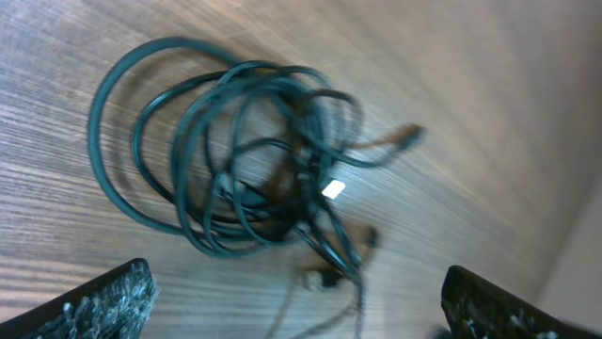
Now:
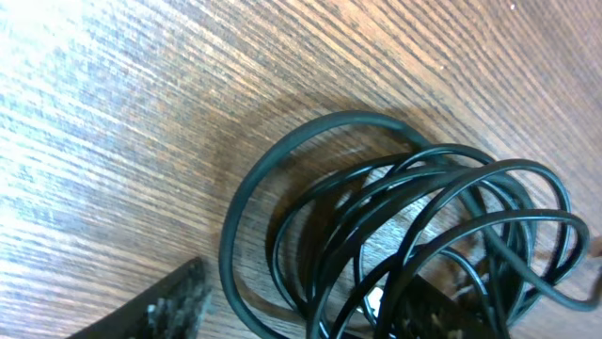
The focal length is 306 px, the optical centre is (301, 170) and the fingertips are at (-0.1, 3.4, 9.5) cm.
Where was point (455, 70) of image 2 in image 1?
[251, 6]
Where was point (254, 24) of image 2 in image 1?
out of view
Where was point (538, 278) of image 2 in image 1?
[330, 149]
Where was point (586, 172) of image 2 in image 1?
[372, 82]
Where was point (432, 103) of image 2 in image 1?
[238, 32]
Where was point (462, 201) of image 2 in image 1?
[278, 106]
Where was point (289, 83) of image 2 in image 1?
[113, 17]
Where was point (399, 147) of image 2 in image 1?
[219, 66]
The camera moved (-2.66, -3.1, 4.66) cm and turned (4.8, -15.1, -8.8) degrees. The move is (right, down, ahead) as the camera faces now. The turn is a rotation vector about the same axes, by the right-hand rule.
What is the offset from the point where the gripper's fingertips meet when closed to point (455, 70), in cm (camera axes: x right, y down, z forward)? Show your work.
Same point in image 1: (251, 6)
Lens distortion: small
Corrected for the turn = (251, 6) rotated by (-4.8, 15.1, 8.8) degrees = (355, 38)
Shift in x = 355 - 455 = -100 px
Pixels from centre = 355 - 301 = 54 px
Depth = (focal length * move right - pixels from centre * move ahead) / shift = (306 * (-2.66) - 54 * 4.66) / (-100) = (-813.96 - 251.64) / (-100) = -1065.6 / (-100) = 10.7 cm
Right of the camera = (x - centre x) * depth / focal length = (455 - 301) * 10.7 / 306 = 5.4 cm
Down from the camera = (y - centre y) * depth / focal length = (70 - 170) * 10.7 / 306 = -3.5 cm
From the fingertips = (right, down, depth) - fingertips = (5.4, -3.5, 10.7) - (-0.1, 3.4, 9.5) = (5.5, -6.9, 1.2) cm
Is that point where the fingertips would close? no
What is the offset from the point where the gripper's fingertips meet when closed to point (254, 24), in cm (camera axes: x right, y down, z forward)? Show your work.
Same point in image 1: out of view, so can't triangulate
Depth by eye: about 8.2 cm
Right of the camera = (x - centre x) * depth / focal length = (254 - 301) * 8.2 / 306 = -1.3 cm
Down from the camera = (y - centre y) * depth / focal length = (24 - 170) * 8.2 / 306 = -3.9 cm
From the fingertips = (right, down, depth) - fingertips = (-1.3, -3.9, 8.2) - (-0.1, 3.4, 9.5) = (-1.2, -7.3, -1.3) cm
Is that point where the fingertips would close? no
